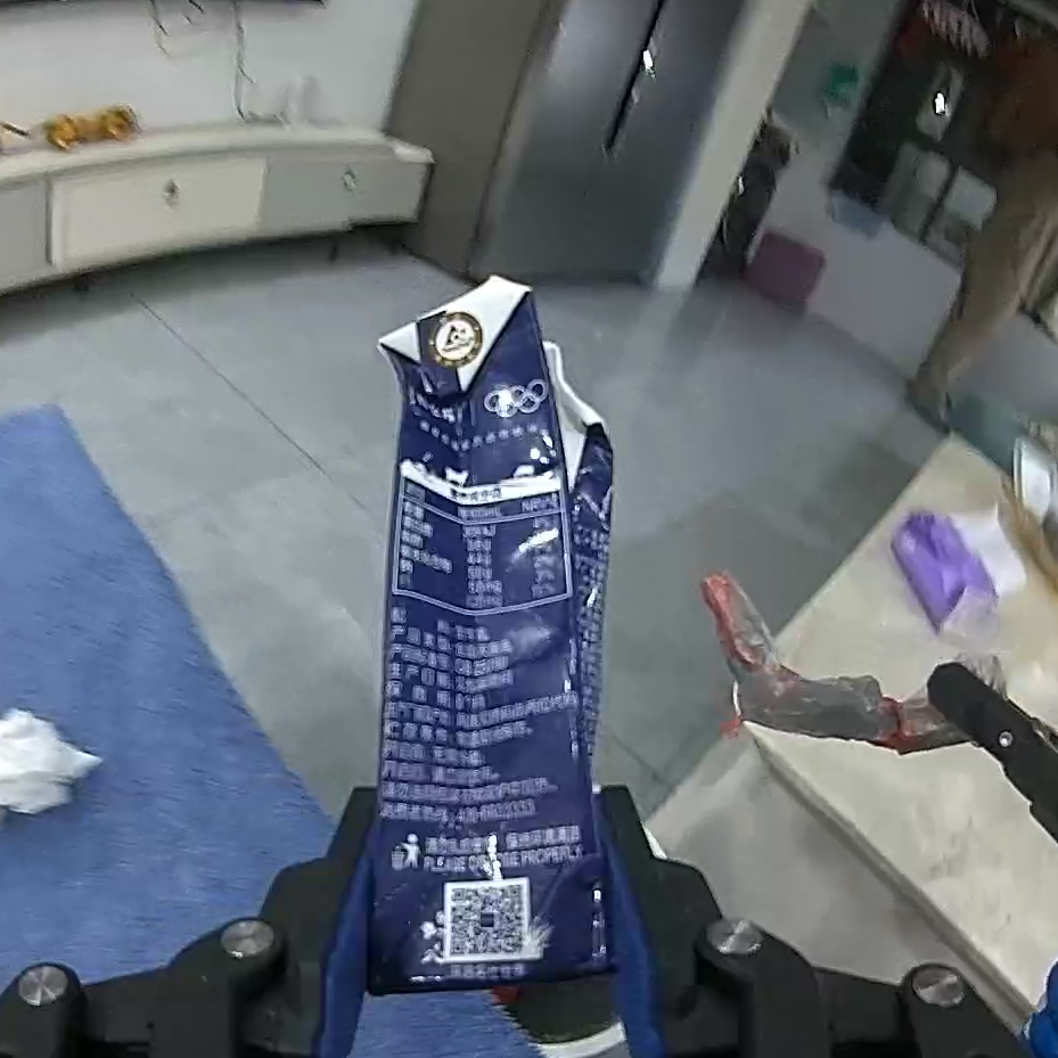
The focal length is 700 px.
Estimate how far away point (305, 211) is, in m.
1.694
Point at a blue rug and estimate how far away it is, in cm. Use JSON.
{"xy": [70, 585], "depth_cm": 32.8}
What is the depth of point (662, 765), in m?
0.956
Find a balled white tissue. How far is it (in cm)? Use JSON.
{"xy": [7, 768], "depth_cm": 22.9}
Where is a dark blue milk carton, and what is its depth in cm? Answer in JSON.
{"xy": [491, 654], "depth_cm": 11.6}
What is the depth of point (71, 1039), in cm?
6.1
